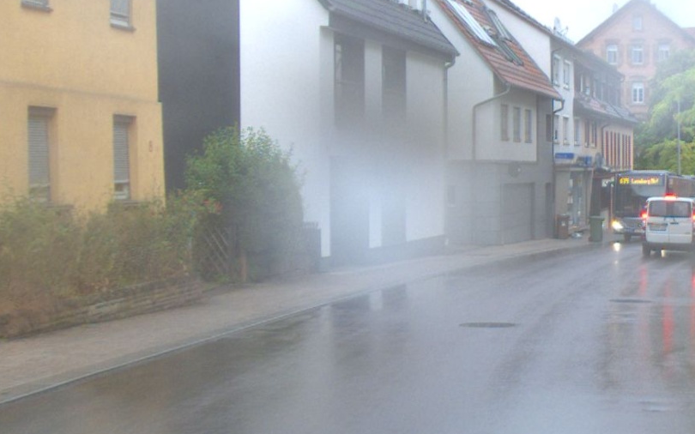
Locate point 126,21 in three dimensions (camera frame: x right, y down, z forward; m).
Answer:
(-3.47, -2.97, 22.75)

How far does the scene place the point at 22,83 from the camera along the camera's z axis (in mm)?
19571

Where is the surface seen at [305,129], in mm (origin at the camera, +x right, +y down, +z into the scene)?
(-931, -1903, 31938)

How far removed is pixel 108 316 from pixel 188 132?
13.5 meters

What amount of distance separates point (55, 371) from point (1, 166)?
5483mm

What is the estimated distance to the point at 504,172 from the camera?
50440mm

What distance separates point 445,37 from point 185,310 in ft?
74.4

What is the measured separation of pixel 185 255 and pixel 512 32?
41.3m

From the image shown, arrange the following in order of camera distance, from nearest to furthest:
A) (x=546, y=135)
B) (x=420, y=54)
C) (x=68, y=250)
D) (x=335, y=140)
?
(x=68, y=250)
(x=335, y=140)
(x=420, y=54)
(x=546, y=135)

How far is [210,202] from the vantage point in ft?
90.9

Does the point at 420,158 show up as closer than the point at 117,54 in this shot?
No

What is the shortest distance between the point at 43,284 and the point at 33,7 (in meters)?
3.95

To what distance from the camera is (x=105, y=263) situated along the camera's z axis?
65.4ft

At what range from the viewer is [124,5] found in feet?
74.5

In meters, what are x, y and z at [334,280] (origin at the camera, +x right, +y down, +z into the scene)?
(-0.26, 1.28, 29.49)

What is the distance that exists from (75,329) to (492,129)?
33.3 meters

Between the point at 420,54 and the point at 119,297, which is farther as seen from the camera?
the point at 420,54

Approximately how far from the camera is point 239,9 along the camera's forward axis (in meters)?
32.3

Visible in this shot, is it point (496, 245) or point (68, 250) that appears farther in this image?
point (496, 245)

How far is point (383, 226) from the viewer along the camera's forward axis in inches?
1431

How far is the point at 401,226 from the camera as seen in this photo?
3848cm

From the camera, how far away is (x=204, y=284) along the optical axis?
23438mm

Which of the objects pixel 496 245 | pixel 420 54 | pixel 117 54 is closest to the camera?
pixel 117 54
